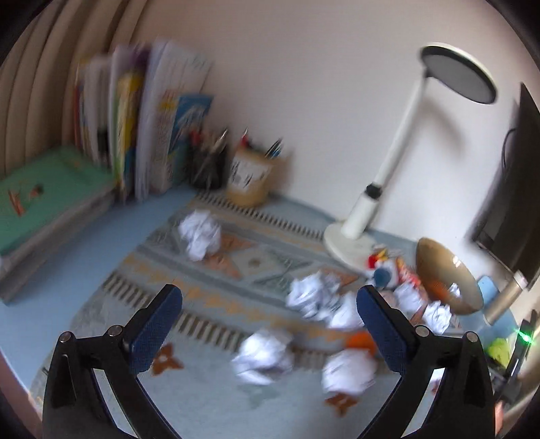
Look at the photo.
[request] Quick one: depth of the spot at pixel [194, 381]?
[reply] about 143 mm
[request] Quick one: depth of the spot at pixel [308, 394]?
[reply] about 159 mm
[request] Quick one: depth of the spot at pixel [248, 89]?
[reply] about 401 mm
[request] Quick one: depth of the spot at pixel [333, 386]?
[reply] about 155 mm
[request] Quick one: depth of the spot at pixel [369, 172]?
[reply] about 444 mm
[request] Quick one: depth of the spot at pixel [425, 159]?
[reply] about 396 mm
